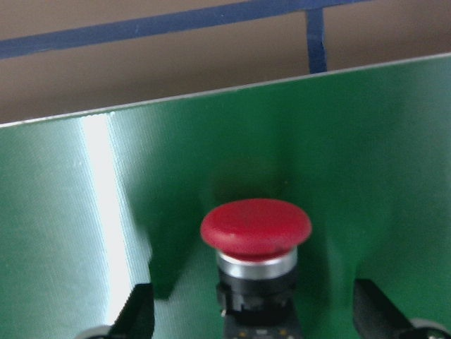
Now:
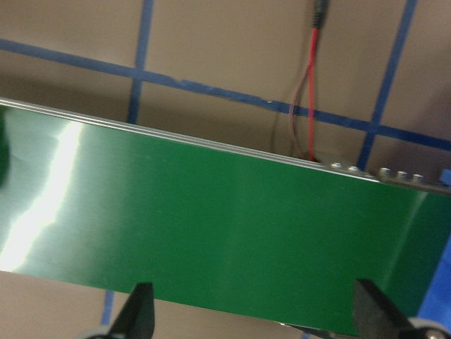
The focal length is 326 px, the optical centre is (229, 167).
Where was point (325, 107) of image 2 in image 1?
out of view
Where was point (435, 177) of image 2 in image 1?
out of view
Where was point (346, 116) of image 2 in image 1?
out of view
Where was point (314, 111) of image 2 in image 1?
out of view
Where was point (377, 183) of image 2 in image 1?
out of view
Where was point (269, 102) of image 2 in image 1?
out of view
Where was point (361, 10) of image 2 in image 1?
out of view
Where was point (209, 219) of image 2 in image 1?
out of view
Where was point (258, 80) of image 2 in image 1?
out of view
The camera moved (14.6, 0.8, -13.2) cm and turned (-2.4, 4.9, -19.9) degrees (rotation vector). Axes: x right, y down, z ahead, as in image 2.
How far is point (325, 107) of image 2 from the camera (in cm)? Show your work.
Same point in image 1: out of view, so can't triangulate
Depth ≈ 31.6 cm
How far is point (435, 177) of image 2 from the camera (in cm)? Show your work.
Same point in image 1: out of view, so can't triangulate
Depth ≈ 33.3 cm
